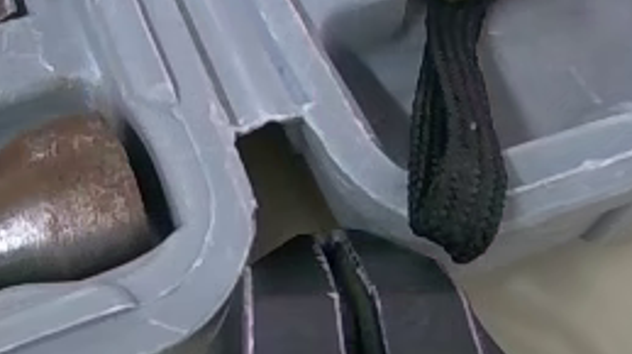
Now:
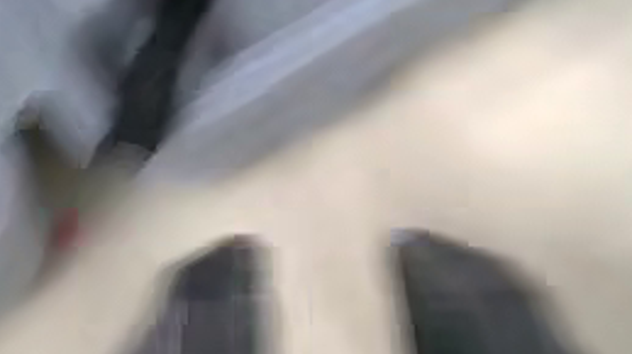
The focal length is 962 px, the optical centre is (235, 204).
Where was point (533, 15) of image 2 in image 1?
out of view
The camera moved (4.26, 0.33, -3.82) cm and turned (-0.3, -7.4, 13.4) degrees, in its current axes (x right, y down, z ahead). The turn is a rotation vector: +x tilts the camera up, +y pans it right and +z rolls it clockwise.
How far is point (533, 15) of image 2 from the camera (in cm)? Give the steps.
Same point in image 1: out of view, so can't triangulate
Depth by eye ~ 14.1 cm
